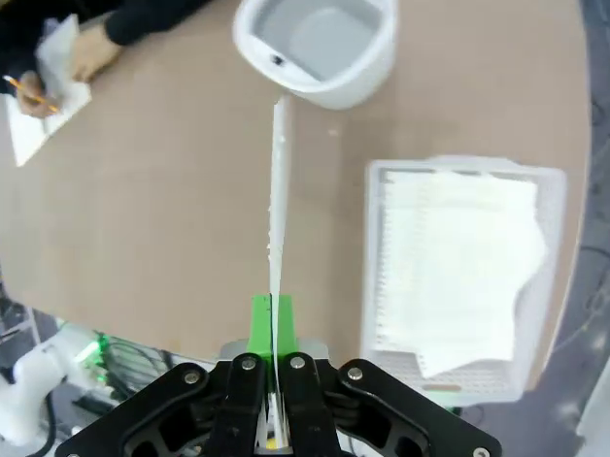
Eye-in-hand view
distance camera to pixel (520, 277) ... 37.4 centimetres
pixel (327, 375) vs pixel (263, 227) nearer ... pixel (327, 375)
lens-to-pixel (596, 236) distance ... 106.3 centimetres
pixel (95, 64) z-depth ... 48.0 centimetres
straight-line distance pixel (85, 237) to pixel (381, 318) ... 55.4 centimetres
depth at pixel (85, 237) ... 59.3 centimetres
